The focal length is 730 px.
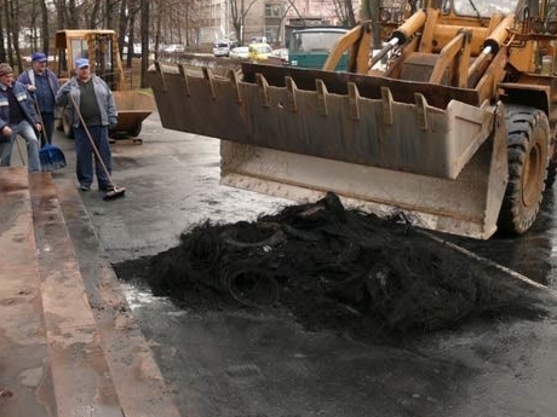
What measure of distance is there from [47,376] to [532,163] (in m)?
6.15

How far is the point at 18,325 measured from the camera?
3.76m

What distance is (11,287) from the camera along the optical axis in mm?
4274

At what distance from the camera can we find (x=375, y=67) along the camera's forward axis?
8414 millimetres

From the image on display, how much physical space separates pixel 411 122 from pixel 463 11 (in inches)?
147

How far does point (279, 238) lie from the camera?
6.11m

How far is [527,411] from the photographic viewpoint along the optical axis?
13.0 ft

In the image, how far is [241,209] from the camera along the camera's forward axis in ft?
28.2

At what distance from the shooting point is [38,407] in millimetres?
3025

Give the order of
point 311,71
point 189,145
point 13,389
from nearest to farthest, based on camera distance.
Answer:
point 13,389, point 311,71, point 189,145

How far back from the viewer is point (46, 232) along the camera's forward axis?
6.32 m

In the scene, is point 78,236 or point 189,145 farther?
point 189,145

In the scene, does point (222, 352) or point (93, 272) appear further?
point (93, 272)

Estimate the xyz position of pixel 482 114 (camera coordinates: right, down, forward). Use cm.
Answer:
(173, -80, 608)

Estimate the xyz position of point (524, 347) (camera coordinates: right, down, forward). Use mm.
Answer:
(1640, 927, 4825)

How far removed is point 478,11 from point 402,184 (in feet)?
10.2

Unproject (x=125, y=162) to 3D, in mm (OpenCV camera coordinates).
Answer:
(-2521, -761, 12138)

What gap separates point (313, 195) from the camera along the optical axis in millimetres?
7183

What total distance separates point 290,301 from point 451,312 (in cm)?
118

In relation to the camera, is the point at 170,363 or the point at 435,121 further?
the point at 435,121

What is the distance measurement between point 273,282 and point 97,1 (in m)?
31.2

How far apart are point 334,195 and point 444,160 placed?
4.43ft

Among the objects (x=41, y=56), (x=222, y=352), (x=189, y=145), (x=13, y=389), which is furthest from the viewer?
(x=189, y=145)
